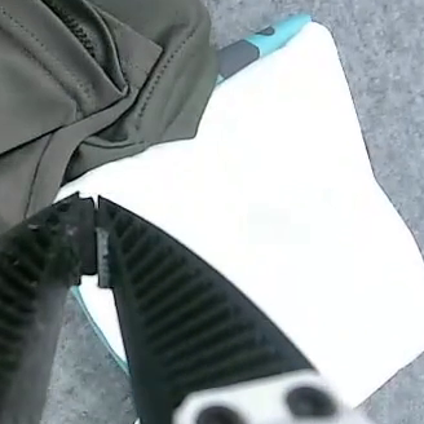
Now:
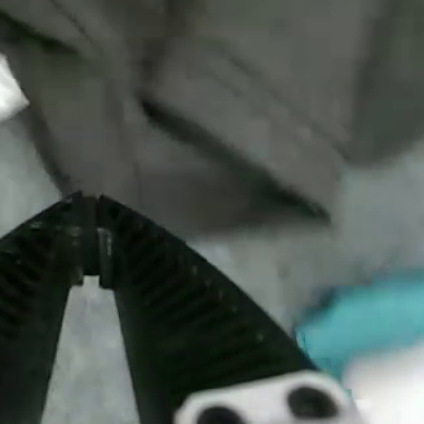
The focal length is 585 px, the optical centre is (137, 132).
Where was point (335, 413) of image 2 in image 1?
on the gripper
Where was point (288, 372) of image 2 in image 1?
on the gripper
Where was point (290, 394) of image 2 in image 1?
on the gripper
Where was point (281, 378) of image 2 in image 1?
on the gripper
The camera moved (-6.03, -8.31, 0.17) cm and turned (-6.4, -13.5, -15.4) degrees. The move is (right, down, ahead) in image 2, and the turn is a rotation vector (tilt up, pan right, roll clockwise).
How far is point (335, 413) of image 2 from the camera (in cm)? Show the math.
In image 1: it moves with the camera, so can't triangulate
Estimated depth ≈ 7.6 cm
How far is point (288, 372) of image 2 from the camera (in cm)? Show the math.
In image 1: it moves with the camera, so can't triangulate
Estimated depth ≈ 8.4 cm
